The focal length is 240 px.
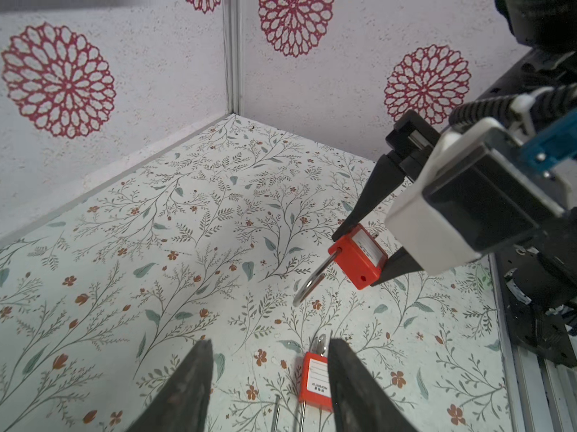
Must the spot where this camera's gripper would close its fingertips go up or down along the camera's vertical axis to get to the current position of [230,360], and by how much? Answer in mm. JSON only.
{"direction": "down", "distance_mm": 114}

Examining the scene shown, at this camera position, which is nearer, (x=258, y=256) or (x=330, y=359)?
(x=330, y=359)

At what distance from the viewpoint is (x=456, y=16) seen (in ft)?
1.658

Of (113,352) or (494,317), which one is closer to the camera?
(113,352)

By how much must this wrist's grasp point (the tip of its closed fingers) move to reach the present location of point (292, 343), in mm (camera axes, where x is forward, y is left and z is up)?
(223, -12, -105)

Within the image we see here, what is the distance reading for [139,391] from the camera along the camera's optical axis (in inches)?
10.11

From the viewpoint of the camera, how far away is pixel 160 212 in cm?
44.1

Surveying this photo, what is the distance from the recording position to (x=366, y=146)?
0.717m

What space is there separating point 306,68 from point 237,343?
25.79 inches

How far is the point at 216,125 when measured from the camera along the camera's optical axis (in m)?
0.703

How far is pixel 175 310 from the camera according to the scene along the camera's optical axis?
1.059ft

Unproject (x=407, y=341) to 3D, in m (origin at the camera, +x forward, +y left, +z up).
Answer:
(0.341, -0.158, -0.158)

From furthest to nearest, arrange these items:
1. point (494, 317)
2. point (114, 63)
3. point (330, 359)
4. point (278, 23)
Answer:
1. point (278, 23)
2. point (114, 63)
3. point (494, 317)
4. point (330, 359)

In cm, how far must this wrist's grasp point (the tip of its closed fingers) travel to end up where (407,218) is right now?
7.4

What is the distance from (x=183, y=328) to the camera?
0.308m

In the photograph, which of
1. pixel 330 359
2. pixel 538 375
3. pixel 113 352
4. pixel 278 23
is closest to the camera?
pixel 330 359

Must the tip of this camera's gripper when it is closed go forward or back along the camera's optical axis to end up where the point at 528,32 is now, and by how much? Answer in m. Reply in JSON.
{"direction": "forward", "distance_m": 0.039}

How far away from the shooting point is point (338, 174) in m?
0.599

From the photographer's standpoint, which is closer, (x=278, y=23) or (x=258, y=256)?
(x=258, y=256)

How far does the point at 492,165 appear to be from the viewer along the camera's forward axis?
8.1 cm

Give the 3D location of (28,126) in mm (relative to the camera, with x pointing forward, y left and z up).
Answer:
(366, 431, 139)

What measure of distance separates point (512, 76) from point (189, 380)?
8.74 inches

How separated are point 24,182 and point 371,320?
608 millimetres

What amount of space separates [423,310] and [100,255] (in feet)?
1.644

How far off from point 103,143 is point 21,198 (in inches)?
6.65

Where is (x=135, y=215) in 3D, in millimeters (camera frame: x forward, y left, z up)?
(427, 283, 0)

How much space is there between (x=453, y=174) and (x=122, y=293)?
1.294 feet
